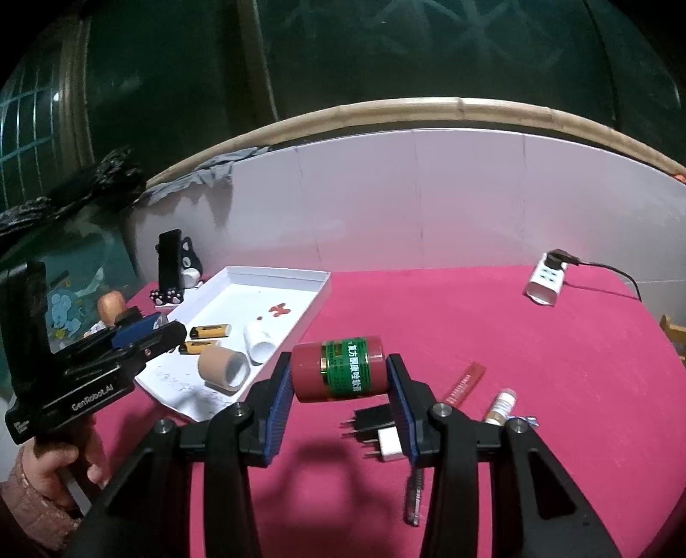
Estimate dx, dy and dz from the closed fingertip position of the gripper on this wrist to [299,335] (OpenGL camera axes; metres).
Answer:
(-0.058, -0.027, -0.230)

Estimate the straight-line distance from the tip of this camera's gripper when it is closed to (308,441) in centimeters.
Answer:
15.5

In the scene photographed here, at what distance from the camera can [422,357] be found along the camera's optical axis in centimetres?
29.5

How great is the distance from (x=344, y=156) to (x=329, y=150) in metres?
0.027

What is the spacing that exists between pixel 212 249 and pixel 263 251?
0.451ft

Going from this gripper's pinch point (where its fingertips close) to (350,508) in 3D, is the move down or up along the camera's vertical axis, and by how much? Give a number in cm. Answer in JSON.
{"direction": "down", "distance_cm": 14.6}

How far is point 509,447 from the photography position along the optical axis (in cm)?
5.3

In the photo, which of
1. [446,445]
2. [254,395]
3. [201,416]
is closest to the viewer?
[446,445]

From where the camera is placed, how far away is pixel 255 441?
6.2 centimetres

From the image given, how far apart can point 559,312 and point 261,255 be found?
1.819 feet

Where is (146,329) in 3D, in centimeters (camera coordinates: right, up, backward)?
(-17.2, -3.5, -18.6)

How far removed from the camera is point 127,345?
133 mm

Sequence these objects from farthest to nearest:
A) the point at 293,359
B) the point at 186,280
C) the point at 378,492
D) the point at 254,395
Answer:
1. the point at 186,280
2. the point at 378,492
3. the point at 293,359
4. the point at 254,395

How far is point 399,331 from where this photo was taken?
1.126 feet

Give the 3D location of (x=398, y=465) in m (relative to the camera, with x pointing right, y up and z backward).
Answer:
(0.051, -0.156, -0.192)

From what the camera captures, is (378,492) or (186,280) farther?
(186,280)

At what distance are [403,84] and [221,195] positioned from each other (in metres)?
0.471

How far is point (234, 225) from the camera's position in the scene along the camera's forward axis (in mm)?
505

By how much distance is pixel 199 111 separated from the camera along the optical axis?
1.644 feet

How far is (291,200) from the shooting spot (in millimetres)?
454

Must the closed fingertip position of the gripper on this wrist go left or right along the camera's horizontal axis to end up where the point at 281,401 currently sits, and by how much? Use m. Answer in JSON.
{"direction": "left", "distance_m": 0.022}

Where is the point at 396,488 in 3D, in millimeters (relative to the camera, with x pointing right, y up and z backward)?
(47, -168, -173)

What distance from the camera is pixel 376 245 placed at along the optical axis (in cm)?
46.6

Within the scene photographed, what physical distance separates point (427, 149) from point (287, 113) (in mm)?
331

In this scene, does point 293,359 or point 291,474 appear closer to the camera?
point 293,359

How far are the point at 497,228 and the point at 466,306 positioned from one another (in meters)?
0.163
